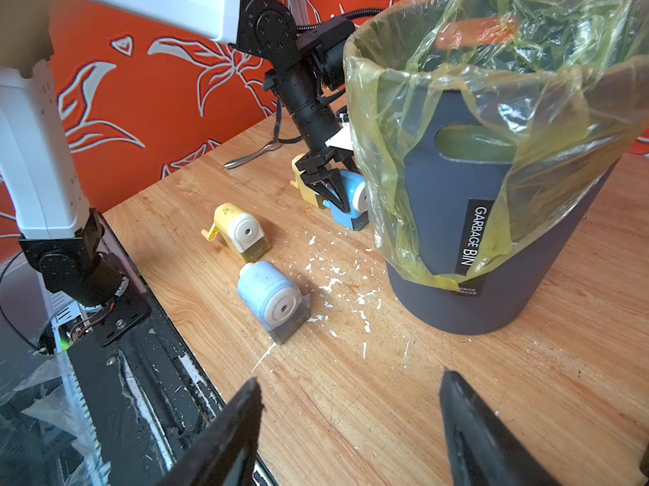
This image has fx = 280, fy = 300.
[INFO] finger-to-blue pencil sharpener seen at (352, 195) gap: 0.345 m
